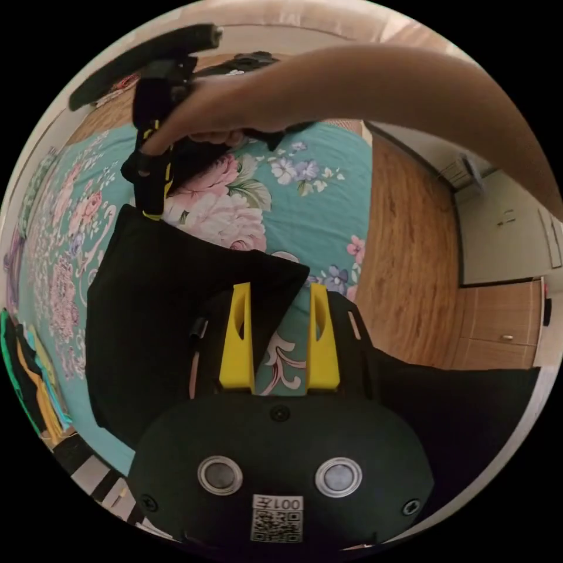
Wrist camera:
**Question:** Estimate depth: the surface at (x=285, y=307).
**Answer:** 17.7 cm.

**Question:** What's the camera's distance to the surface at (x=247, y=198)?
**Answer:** 19.6 cm.

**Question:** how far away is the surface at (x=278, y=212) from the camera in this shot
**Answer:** 19.6 cm.

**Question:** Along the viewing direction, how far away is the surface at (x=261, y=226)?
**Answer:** 19.2 cm.

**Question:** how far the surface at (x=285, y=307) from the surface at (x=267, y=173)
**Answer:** 18.6 cm.

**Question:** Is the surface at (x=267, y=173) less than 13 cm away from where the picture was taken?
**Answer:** No.

